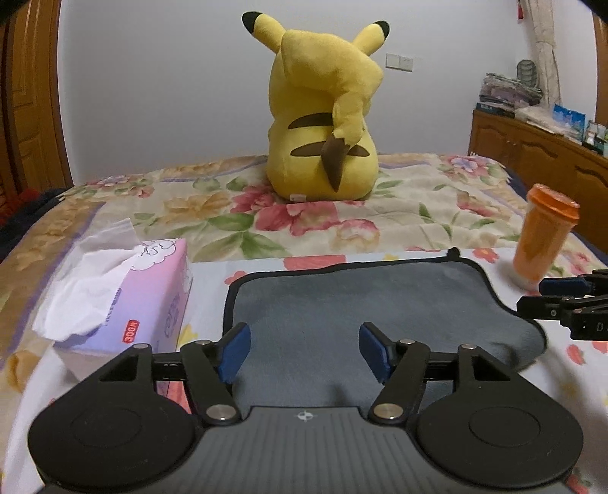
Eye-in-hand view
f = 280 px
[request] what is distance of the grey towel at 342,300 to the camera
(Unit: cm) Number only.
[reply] 27.3
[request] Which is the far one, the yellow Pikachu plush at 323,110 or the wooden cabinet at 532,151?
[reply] wooden cabinet
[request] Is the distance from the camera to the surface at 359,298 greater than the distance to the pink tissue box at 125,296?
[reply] yep
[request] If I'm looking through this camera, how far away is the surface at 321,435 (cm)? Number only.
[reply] 5.2
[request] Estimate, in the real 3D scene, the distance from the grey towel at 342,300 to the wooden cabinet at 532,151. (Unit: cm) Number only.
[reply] 152.7
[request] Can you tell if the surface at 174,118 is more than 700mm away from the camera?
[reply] yep
